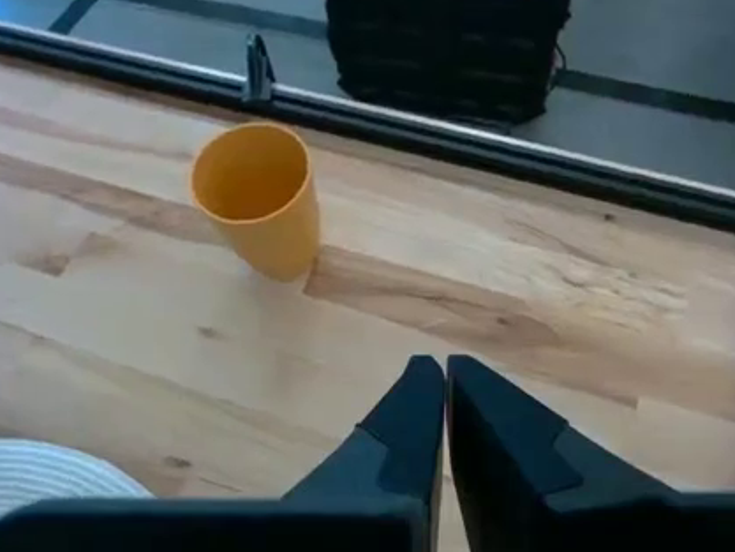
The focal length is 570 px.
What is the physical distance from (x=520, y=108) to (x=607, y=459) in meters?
1.454

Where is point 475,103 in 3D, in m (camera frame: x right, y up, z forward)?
(0.272, 0.435, 1.438)

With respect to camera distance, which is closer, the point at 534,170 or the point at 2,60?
the point at 534,170

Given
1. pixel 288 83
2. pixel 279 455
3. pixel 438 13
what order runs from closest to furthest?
pixel 279 455 < pixel 438 13 < pixel 288 83

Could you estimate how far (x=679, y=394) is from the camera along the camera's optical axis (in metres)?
0.377

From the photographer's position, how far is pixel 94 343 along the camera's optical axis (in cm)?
44.3

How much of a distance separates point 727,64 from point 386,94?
0.933 m

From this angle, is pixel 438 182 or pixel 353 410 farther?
pixel 438 182

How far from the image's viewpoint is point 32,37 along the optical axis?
0.589 meters

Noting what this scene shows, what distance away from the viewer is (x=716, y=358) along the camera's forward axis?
38.5 cm

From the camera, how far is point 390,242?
45.6 cm

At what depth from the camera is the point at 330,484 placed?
0.198ft

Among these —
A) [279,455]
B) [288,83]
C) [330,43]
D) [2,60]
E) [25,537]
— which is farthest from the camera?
[288,83]

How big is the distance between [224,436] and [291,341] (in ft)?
0.263

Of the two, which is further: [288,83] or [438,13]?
[288,83]

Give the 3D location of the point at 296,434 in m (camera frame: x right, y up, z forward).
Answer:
(-0.048, -0.108, 0.394)

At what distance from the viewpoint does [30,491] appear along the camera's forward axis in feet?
1.274

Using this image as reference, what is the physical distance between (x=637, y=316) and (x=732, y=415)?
8.9 cm

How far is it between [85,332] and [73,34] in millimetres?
1715

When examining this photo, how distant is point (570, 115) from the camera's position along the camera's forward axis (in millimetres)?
1472

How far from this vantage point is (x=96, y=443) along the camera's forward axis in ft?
1.333

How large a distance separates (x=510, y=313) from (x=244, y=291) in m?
0.203

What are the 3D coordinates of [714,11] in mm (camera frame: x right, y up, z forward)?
(1003, 765, 1591)
